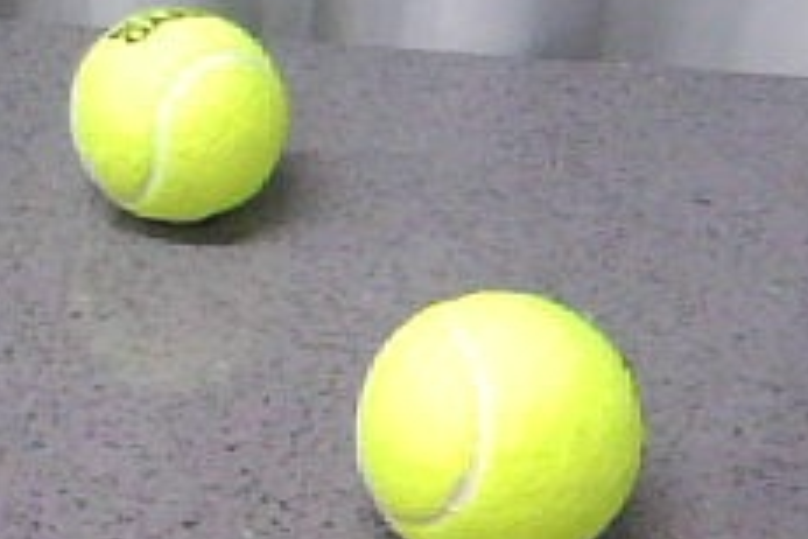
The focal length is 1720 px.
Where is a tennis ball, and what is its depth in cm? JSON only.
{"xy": [498, 411], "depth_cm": 37.8}
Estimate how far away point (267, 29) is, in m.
0.695
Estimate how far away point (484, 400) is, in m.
0.379
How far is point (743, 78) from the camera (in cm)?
67.0
